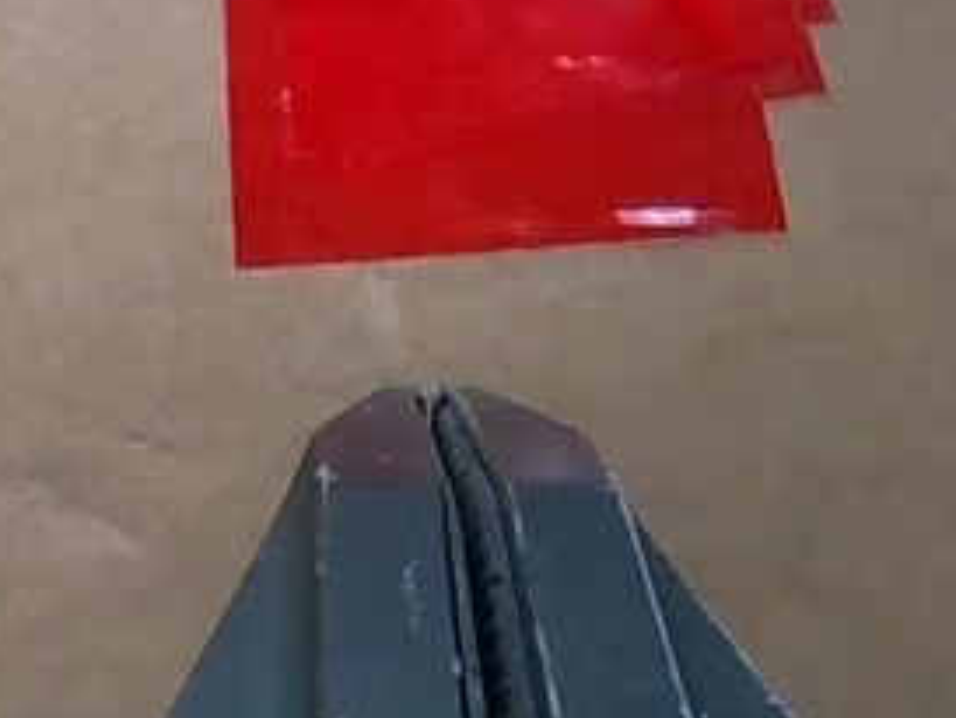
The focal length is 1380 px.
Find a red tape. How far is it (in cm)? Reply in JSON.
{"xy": [499, 22], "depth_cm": 12.0}
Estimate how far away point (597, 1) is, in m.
0.120
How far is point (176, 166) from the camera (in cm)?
11.6
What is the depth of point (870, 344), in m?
0.107
